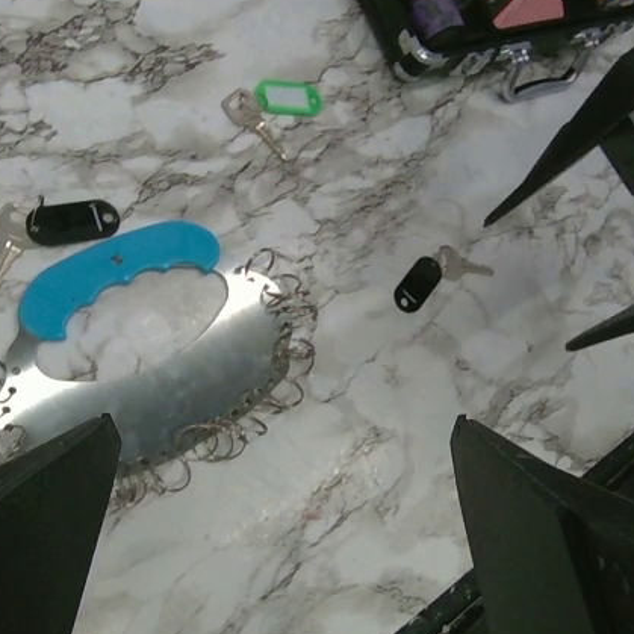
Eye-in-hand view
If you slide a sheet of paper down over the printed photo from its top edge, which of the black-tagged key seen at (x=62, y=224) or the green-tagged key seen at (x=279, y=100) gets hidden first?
The green-tagged key.
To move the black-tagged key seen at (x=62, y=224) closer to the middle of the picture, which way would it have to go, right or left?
Right.
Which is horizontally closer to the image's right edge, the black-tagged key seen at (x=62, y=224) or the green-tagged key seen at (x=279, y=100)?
The green-tagged key.
